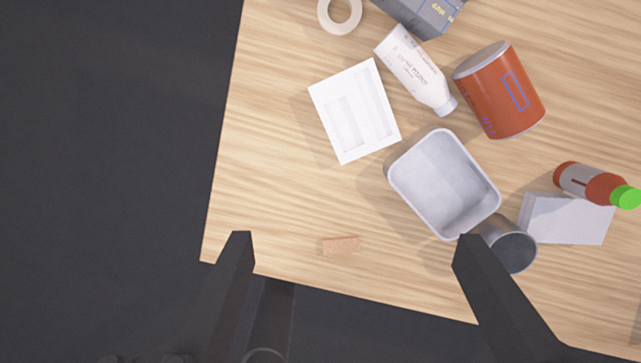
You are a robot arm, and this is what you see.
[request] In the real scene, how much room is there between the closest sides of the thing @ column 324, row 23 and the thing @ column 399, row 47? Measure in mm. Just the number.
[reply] 37
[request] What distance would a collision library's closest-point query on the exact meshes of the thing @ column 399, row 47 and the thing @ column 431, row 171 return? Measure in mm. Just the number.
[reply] 14
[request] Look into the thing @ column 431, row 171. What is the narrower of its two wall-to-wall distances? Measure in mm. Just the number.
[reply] 104
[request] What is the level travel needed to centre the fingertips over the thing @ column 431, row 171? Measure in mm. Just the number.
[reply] 193
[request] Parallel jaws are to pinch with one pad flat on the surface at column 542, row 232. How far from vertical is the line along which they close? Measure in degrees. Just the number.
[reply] 0
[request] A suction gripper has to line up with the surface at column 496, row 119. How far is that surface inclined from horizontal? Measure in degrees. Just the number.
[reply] 48
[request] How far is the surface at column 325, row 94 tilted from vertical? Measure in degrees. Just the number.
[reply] 90
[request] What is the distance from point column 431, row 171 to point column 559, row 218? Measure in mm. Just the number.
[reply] 212
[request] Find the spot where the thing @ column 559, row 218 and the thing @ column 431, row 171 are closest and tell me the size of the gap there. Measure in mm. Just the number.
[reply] 60
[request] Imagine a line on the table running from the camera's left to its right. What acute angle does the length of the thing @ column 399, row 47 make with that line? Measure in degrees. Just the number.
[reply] 45
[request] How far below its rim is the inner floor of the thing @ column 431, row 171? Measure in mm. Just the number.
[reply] 35
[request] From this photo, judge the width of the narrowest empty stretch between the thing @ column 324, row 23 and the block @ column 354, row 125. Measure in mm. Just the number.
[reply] 41
